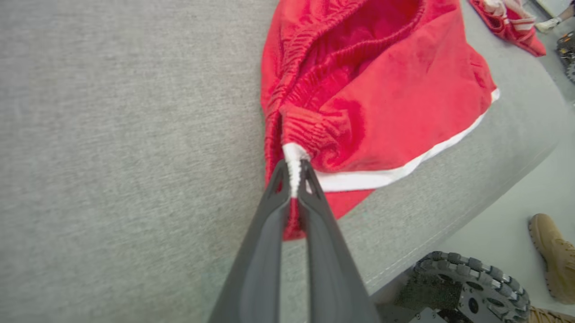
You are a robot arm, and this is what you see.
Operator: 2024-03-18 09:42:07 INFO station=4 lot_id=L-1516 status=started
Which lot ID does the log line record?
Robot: Lot ID L-1516
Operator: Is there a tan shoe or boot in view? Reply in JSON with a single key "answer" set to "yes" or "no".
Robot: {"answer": "yes"}
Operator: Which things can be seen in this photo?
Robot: In view are red cloth items with white trim, a grey surface, dark gripper fingers, a black wheel and a tan shoe or boot.
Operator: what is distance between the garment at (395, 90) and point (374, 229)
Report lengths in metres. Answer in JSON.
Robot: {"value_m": 0.102}
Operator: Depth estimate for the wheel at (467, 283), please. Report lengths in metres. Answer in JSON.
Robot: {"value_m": 0.395}
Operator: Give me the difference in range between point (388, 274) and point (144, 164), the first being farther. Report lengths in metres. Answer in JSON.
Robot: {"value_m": 0.038}
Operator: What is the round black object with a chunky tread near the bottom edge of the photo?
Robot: It is a wheel with a knobbly tyre.
